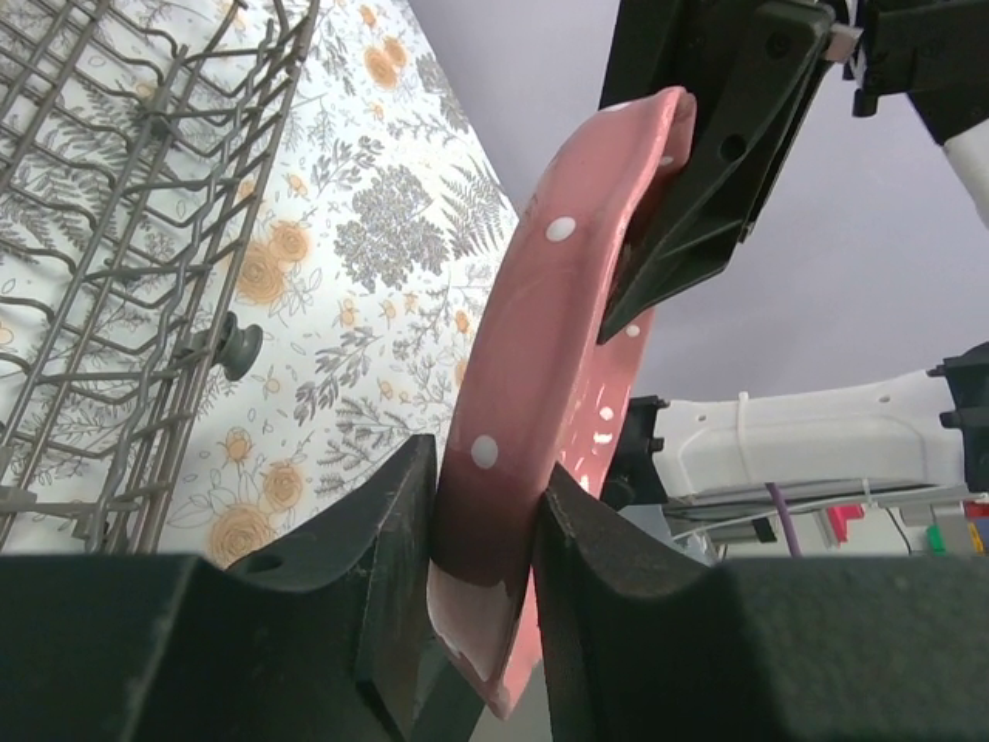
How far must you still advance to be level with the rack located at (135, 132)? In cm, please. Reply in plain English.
Around 25.2 cm to go.

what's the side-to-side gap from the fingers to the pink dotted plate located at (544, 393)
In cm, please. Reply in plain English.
My estimate is 1.3 cm right.

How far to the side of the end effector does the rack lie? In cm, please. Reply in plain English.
From here, 20.4 cm left.

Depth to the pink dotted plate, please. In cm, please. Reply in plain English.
It's 11.0 cm away.

